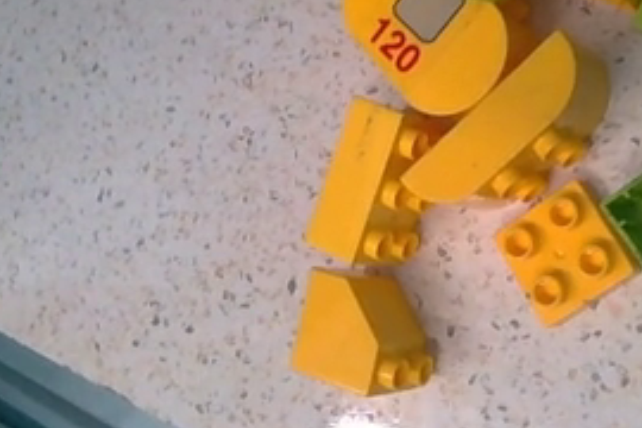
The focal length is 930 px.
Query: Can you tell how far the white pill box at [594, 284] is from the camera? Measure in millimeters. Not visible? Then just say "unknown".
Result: unknown
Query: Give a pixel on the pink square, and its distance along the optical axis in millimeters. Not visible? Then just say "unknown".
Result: unknown
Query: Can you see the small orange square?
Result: Yes.
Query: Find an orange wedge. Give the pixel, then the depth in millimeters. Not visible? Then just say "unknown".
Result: [355, 341], 270 mm
